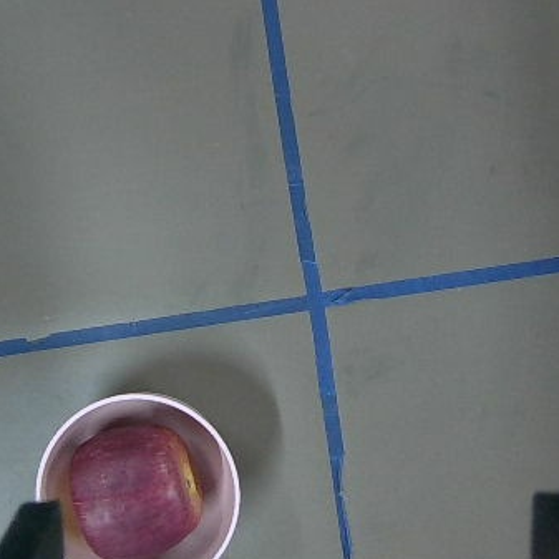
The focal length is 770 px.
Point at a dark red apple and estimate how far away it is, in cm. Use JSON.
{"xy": [135, 488], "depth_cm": 43.7}
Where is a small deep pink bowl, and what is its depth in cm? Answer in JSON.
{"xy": [201, 549], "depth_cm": 46.4}
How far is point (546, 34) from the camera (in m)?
0.49
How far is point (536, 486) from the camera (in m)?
0.49
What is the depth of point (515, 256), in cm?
49.3
